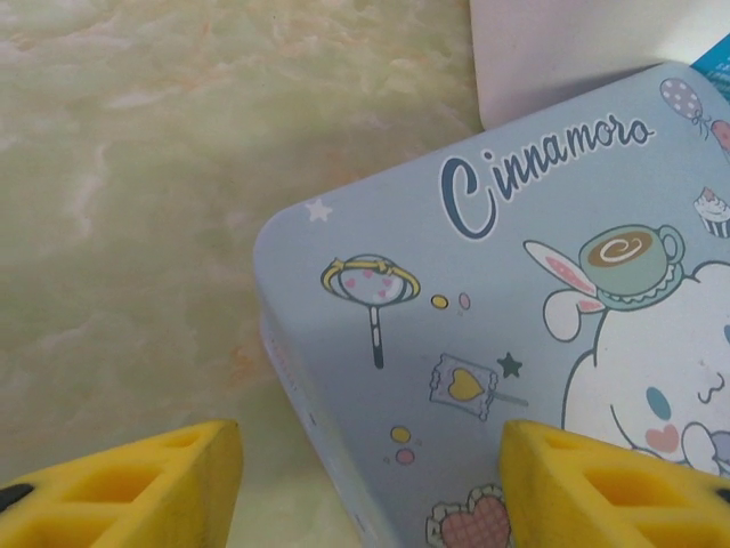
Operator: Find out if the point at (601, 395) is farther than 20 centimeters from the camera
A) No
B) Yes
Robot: A)
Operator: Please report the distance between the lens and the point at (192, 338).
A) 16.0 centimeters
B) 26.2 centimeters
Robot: A)
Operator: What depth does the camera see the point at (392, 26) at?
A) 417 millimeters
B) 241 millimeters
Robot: B)
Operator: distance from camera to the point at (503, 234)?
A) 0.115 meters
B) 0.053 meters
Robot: A)
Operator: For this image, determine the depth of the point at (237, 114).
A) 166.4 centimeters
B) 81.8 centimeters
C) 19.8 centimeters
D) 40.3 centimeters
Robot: C)
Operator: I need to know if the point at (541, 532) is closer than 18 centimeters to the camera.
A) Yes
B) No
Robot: A)
